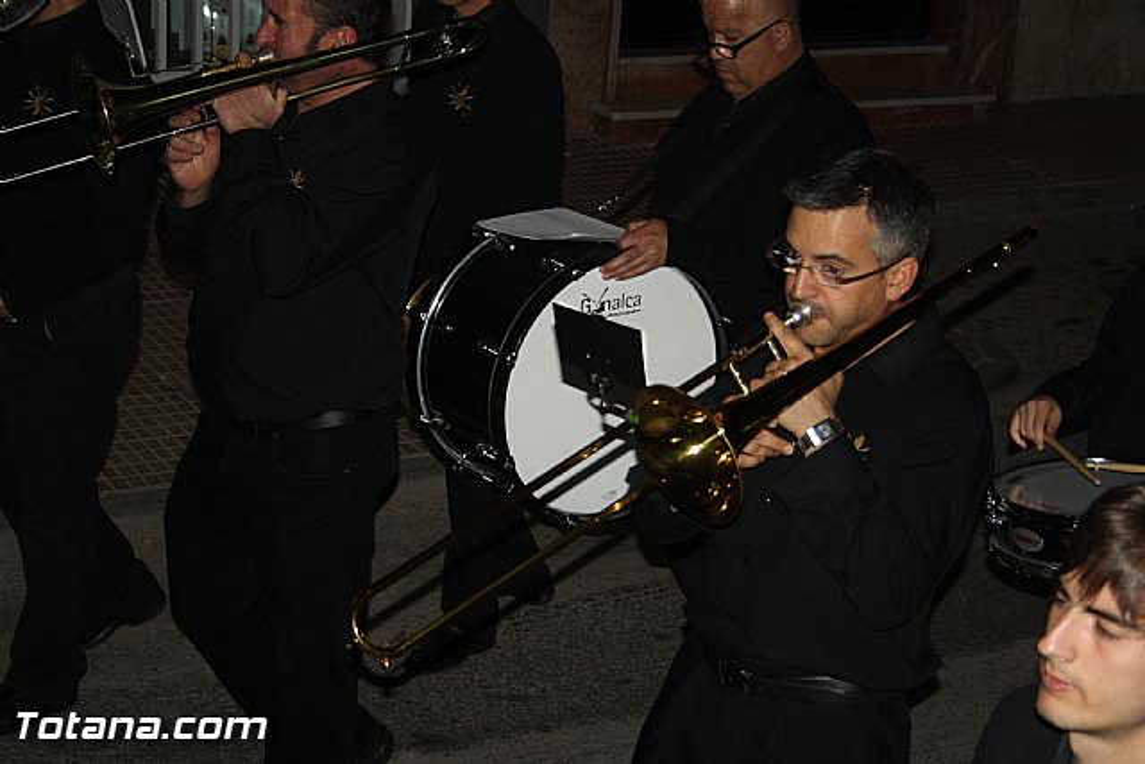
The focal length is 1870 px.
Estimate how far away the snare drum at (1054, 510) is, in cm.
470.3
